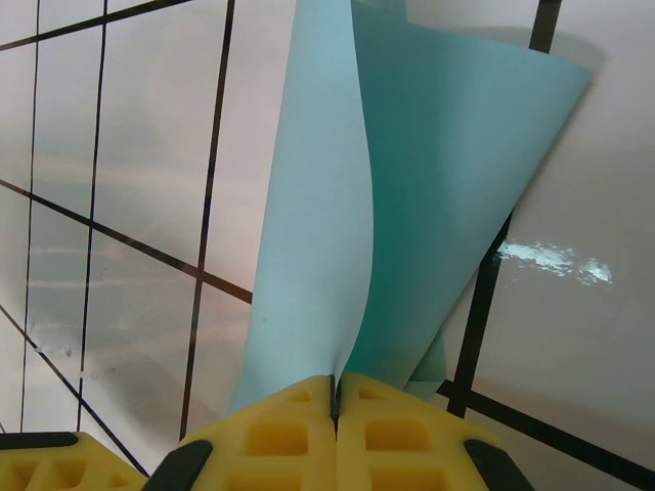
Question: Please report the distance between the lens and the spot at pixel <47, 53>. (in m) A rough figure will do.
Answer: It's about 0.24 m away.

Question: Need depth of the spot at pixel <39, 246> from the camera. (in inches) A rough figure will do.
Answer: The depth is 10 in.

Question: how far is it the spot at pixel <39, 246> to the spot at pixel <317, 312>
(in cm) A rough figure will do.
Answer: 25 cm

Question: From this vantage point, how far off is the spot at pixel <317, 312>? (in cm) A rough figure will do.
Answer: The camera is 10 cm from the spot at pixel <317, 312>.

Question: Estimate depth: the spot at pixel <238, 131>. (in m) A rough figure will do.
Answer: It's about 0.13 m away.

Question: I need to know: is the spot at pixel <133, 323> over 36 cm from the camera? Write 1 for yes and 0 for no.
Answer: 0

